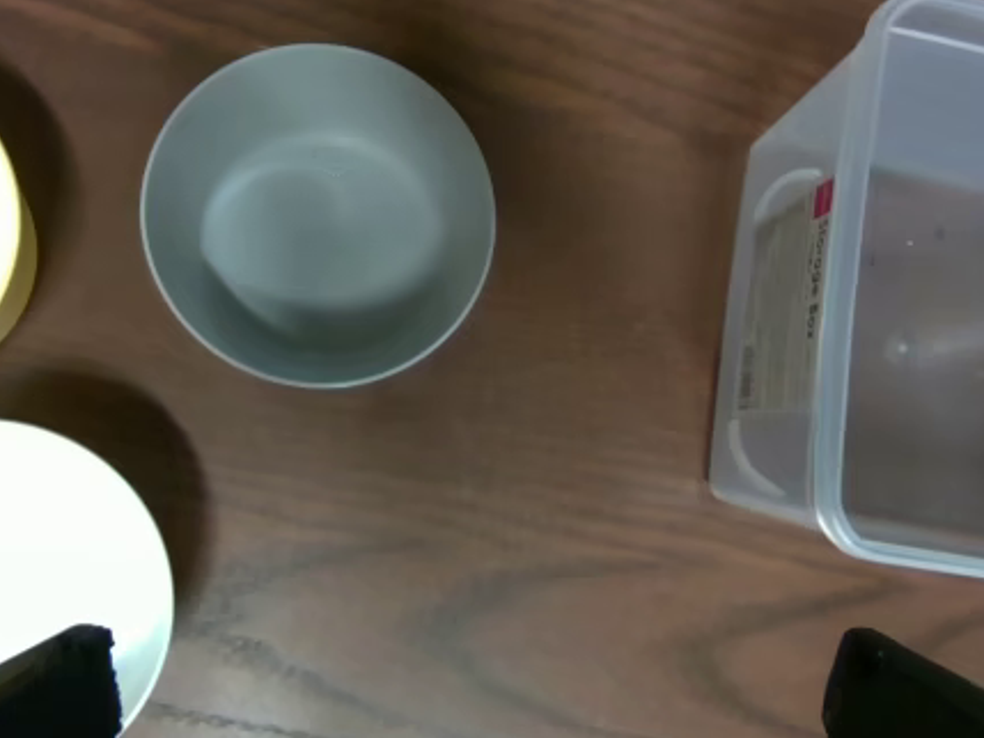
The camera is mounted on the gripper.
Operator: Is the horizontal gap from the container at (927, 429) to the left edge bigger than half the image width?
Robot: yes
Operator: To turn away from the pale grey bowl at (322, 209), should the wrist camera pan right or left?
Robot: right
